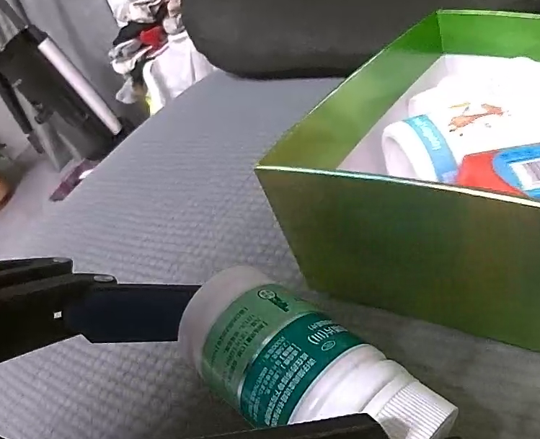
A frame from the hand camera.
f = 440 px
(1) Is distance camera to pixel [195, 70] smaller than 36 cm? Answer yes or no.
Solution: No.
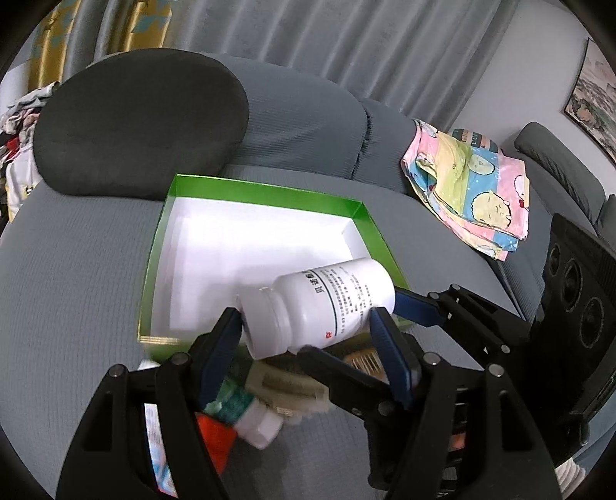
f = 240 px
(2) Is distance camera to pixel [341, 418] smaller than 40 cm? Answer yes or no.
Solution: Yes.
